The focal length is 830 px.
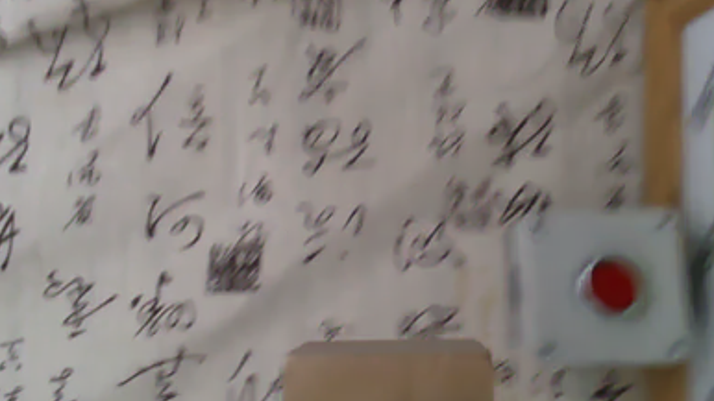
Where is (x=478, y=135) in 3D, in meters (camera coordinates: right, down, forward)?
(0.070, -0.037, 0.478)

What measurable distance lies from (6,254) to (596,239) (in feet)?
1.057

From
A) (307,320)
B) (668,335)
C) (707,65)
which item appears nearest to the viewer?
(668,335)

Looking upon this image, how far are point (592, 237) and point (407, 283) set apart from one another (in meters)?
0.120

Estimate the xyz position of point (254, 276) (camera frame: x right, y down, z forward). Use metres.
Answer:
(-0.057, 0.042, 0.472)

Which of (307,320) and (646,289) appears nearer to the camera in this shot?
(646,289)

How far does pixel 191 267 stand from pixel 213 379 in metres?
0.064

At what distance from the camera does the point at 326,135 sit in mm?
484

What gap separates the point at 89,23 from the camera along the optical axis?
501 millimetres

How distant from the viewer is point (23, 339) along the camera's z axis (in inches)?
18.89

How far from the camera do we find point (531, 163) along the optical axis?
477mm

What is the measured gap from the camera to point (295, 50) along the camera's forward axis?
0.493 metres

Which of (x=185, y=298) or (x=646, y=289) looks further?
(x=185, y=298)

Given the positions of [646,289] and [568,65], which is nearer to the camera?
[646,289]

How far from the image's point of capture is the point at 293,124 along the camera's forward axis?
0.486 metres

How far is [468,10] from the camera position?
0.490 meters

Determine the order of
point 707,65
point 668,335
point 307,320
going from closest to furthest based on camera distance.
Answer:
point 668,335
point 707,65
point 307,320

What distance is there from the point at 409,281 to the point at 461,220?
0.046 m

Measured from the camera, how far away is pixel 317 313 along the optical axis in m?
0.470

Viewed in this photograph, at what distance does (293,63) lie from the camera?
19.36 inches

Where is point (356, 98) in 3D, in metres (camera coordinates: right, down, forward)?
(0.000, -0.059, 0.487)

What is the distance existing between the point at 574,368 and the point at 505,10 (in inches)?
8.31

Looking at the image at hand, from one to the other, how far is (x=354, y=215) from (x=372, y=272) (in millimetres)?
34
